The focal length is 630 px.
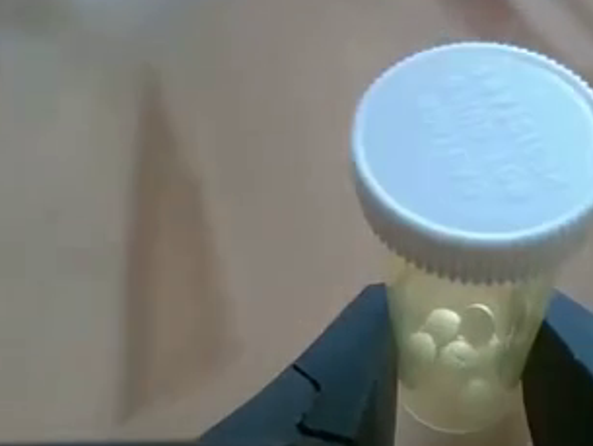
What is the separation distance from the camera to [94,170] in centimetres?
20.3

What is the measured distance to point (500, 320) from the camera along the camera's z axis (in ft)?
0.247

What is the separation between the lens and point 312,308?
13.7 centimetres

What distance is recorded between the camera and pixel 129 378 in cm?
15.4

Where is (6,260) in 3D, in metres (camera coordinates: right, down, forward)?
(-0.084, 0.011, 0.202)

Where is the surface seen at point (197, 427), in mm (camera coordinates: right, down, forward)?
(-20, 43, 138)

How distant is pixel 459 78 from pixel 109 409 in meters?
0.122

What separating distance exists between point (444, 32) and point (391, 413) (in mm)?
105

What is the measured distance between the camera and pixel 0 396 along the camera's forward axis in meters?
0.173

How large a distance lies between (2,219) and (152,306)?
0.080 meters

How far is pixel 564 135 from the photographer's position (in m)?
0.056

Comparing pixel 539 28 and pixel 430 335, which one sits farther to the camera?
pixel 539 28

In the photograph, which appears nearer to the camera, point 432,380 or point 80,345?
point 432,380

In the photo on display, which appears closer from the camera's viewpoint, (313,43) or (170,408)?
(170,408)

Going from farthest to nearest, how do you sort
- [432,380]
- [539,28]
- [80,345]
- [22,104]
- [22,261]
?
1. [22,104]
2. [22,261]
3. [80,345]
4. [539,28]
5. [432,380]

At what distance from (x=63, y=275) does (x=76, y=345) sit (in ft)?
0.082

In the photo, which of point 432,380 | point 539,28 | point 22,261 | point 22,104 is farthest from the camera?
point 22,104

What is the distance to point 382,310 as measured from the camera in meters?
0.092

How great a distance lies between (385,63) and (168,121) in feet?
0.234

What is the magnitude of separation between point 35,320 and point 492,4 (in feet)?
0.481

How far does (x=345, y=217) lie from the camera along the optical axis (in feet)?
0.474

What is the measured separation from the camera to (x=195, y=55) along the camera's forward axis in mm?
208

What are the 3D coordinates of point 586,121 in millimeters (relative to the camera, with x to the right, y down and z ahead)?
(28, -10, 57)
